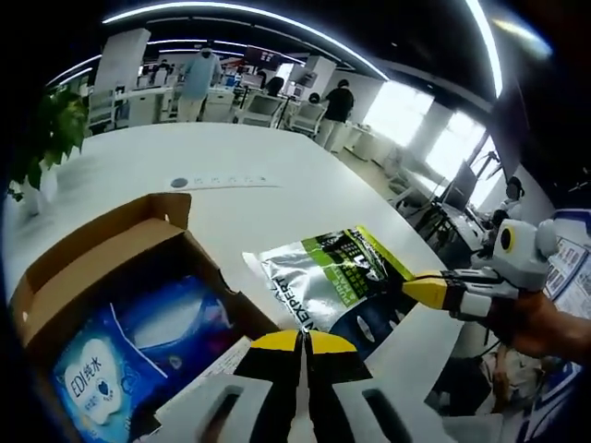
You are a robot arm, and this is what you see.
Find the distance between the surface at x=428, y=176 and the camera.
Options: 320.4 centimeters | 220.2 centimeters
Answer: 320.4 centimeters
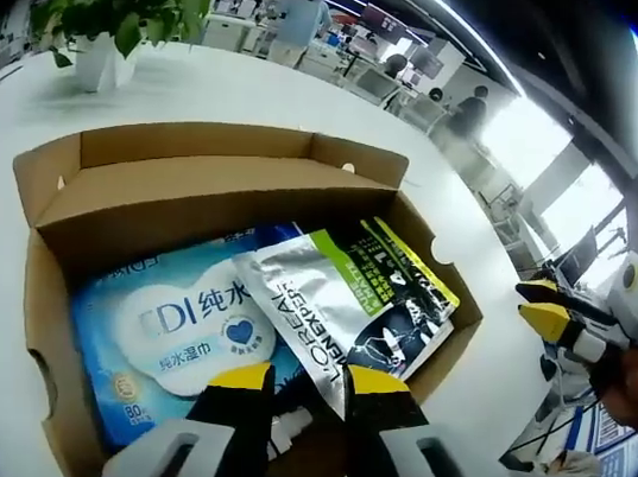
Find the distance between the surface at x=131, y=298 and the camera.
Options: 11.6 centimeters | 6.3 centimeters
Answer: 11.6 centimeters
